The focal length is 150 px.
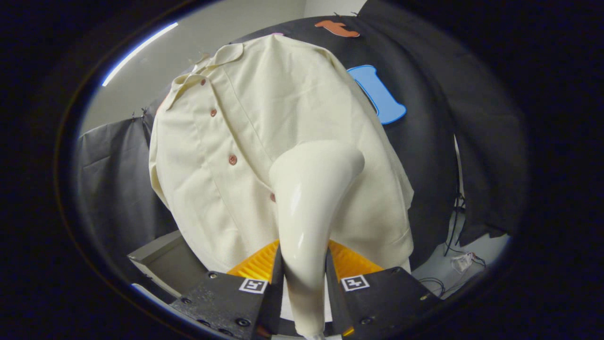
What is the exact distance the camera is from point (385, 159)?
173 millimetres

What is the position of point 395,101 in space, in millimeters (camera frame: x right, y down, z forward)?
(367, -345, 472)

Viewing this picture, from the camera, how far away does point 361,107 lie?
177 mm

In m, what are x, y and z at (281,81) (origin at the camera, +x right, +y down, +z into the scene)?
(-0.033, -0.160, 0.186)

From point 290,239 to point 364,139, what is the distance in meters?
0.15

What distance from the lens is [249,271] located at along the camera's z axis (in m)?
0.08

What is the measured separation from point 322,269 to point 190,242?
10.28 inches

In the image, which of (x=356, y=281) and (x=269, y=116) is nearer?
(x=356, y=281)

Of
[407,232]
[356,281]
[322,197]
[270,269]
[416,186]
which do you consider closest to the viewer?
[356,281]

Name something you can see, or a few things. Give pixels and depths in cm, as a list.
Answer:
- garment steamer [306,207]: 11.3 cm
- cream button-up shirt [245,141]: 18.7 cm

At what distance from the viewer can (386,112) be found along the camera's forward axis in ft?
1.58

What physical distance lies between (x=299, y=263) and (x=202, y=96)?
0.976 feet

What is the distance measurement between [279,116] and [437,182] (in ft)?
2.16

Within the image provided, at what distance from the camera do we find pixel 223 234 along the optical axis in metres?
0.19

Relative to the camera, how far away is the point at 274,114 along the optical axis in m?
0.19

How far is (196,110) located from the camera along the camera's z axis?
0.613 ft

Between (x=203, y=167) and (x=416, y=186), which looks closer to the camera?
(x=203, y=167)

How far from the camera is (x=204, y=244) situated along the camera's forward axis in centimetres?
19.9
